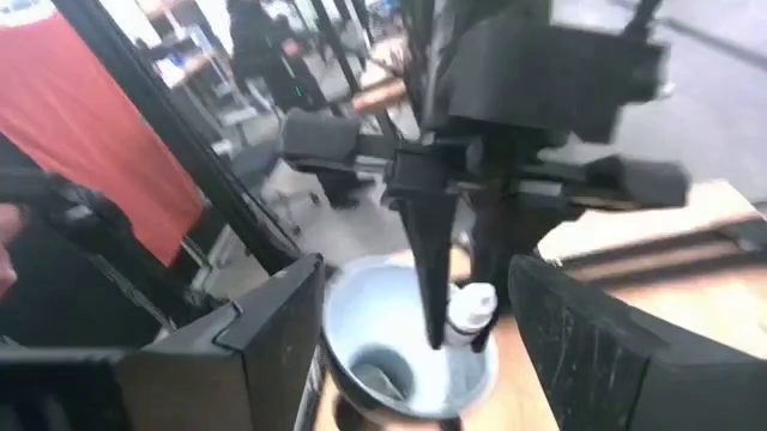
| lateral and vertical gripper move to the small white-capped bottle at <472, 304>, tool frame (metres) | right by 0.03; down by 0.04 |
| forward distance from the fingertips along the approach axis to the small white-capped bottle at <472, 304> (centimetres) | 5 |
